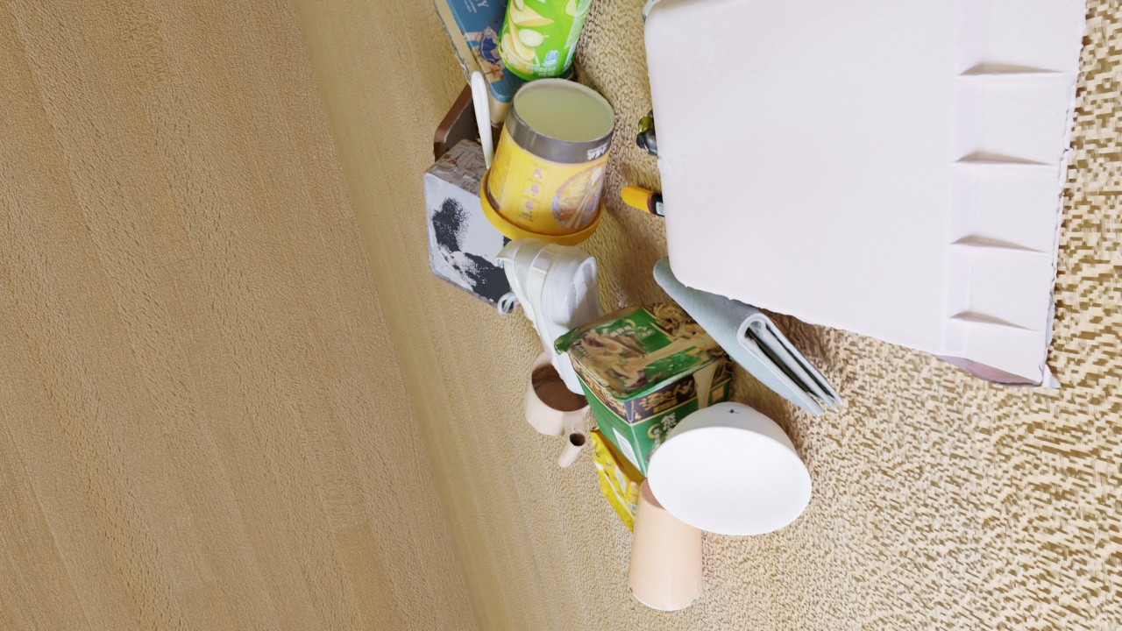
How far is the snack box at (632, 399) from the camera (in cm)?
67.8
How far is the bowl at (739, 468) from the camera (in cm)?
61.4
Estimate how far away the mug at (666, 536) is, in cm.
80.3
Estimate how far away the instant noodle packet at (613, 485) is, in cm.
89.6
